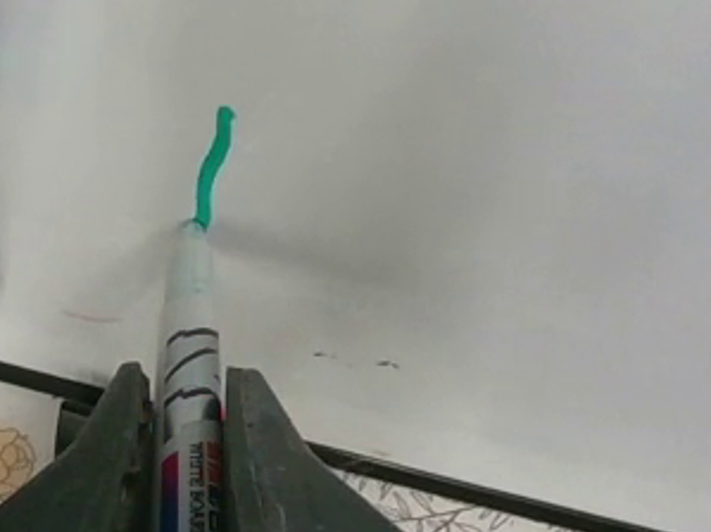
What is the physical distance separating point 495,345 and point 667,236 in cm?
3.9

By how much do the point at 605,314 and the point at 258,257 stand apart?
67 millimetres

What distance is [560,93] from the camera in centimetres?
17.8

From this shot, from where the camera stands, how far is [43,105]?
18.3cm

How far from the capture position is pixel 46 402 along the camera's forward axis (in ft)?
0.815

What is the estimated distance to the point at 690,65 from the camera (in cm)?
17.4

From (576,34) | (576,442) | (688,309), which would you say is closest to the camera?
(576,34)

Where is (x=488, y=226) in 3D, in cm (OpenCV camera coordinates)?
(2.3, -0.7, 19.5)

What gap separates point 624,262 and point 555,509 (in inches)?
2.80

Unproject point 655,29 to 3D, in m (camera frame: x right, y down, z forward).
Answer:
(0.046, -0.037, 0.170)

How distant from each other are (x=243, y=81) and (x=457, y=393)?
83mm

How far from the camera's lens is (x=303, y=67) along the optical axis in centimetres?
17.7

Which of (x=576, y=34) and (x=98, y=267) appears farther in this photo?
(x=98, y=267)

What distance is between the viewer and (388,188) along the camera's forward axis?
19.1 cm

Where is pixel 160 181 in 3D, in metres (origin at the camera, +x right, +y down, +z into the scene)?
(-0.037, -0.016, 0.192)

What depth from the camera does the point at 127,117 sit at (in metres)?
0.184

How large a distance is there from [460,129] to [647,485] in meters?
0.098

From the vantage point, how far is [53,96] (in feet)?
0.598

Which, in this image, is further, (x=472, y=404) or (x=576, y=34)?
(x=472, y=404)

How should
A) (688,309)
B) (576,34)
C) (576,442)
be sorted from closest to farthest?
(576,34) < (688,309) < (576,442)

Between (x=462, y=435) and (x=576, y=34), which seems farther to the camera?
(x=462, y=435)

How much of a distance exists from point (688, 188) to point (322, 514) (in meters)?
0.118

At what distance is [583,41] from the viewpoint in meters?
0.172
